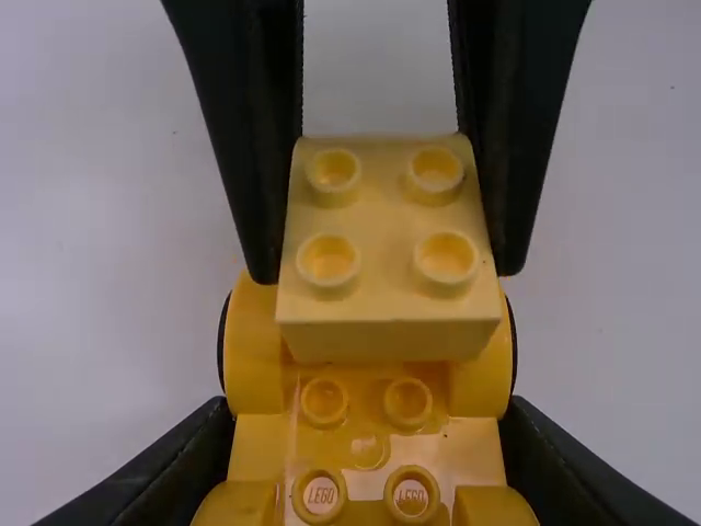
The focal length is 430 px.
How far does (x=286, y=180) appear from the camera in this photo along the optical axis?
73mm

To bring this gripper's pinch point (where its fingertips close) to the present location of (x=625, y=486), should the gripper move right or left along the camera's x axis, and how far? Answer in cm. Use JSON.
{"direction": "right", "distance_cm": 3.6}

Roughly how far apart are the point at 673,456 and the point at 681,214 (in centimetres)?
7.8

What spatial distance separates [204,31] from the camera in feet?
0.171

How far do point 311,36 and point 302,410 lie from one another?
17.2 centimetres

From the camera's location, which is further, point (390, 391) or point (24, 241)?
point (24, 241)

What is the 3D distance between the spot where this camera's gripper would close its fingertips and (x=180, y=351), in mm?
53

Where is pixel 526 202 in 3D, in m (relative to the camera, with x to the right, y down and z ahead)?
(0.025, -0.010, 0.063)

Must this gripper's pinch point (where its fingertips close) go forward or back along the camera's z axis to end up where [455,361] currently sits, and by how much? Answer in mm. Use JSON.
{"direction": "back", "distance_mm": 20}

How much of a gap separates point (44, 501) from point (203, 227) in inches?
3.11

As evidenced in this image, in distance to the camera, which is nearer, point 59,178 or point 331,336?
point 331,336

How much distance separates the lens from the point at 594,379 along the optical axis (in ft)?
0.353

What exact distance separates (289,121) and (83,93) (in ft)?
0.472

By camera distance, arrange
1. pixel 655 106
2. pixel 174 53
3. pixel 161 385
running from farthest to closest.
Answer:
pixel 174 53 → pixel 655 106 → pixel 161 385

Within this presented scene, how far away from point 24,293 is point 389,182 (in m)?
0.115

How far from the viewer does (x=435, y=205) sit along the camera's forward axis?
7.0 cm

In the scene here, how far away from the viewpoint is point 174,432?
74 millimetres

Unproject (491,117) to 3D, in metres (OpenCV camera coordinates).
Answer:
(0.019, -0.022, 0.063)

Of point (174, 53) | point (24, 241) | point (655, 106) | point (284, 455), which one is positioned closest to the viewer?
point (284, 455)

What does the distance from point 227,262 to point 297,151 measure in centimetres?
6.1

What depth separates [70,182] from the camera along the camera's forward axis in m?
0.146

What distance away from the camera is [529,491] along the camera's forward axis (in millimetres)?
78

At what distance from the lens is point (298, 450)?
79 millimetres

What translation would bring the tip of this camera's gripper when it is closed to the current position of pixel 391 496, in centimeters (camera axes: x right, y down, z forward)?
(0.5, 0.6, -2.1)

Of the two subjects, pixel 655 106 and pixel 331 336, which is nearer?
pixel 331 336

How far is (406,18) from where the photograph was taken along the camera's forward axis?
7.90 inches

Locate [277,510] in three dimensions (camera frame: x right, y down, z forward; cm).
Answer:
(-1.4, 4.3, 7.5)
